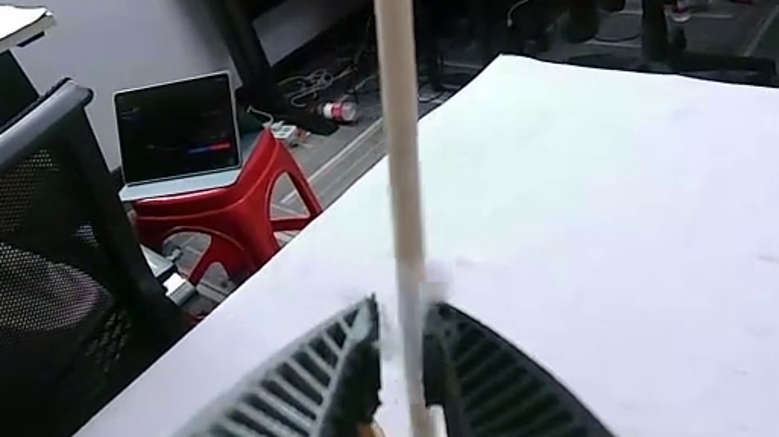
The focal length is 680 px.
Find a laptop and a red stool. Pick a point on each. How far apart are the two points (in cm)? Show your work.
Laptop: pixel (178, 125), depth ≈ 135.2 cm
Red stool: pixel (231, 214), depth ≈ 129.4 cm
Difference in the image plane ≈ 21.2 cm
Depth difference = 135.2 − 129.4 = 5.8 cm
Straight-line distance = √(difference in the image plane² + depth difference²) = √(21.2² + 5.8²) = 22.0 cm
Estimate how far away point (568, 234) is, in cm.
51.8
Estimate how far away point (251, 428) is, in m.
0.094
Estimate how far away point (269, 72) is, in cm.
236.0
